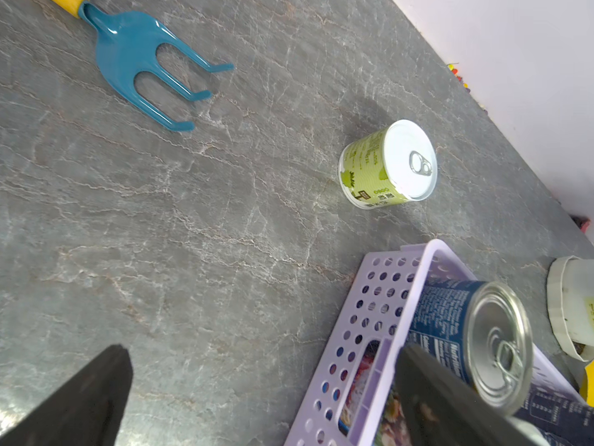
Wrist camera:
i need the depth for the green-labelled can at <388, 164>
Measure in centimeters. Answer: Roughly 25.7 centimeters.
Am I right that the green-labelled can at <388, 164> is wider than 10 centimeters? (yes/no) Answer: No.
